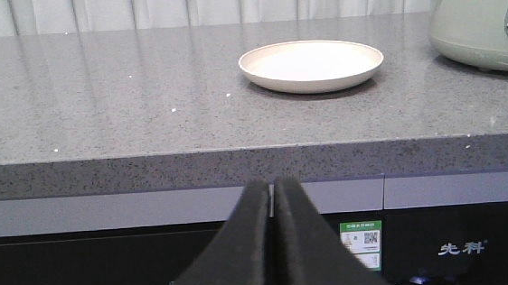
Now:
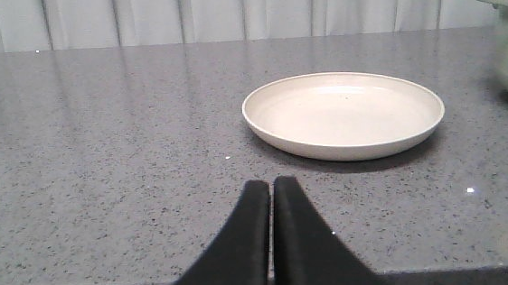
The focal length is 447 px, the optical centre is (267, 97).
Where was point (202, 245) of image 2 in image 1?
[214, 135]
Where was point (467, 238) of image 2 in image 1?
[381, 127]
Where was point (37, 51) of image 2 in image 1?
[66, 33]
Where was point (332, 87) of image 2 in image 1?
[307, 51]
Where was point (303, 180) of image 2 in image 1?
[280, 104]
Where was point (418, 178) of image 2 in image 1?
[358, 101]
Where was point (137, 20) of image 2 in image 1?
[150, 7]
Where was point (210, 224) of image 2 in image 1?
[217, 126]
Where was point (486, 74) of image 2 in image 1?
[428, 42]
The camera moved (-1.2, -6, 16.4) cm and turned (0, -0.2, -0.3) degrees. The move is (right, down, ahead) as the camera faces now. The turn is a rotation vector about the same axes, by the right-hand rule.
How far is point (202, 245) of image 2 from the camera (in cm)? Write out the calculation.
In image 1: (214, 135)
Lens distortion: small
Corrected for the turn = (214, 135) rotated by (0, 0.2, 0.3) degrees = (215, 135)
Shift in y = 135 - 245 = -110 px
Pixels from centre = 135 - 97 = 38 px
Depth = (focal length × move down - pixels from centre × move ahead) / shift = (447 × (-6) - 38 × 16.4) / (-110) = (-2682 - 623.2) / (-110) = -3305.2 / (-110) = 30.0 cm
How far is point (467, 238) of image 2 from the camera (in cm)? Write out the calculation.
In image 1: (381, 127)
Lens distortion: small
Corrected for the turn = (381, 127) rotated by (0, 0.2, 0.3) degrees = (383, 128)
Shift in y = 128 - 238 = -110 px
Pixels from centre = 128 - 97 = 31 px
Depth = (focal length × move down - pixels from centre × move ahead) / shift = (447 × (-6) - 31 × 16.4) / (-110) = (-2682 - 508.4) / (-110) = -3190.4 / (-110) = 29.0 cm
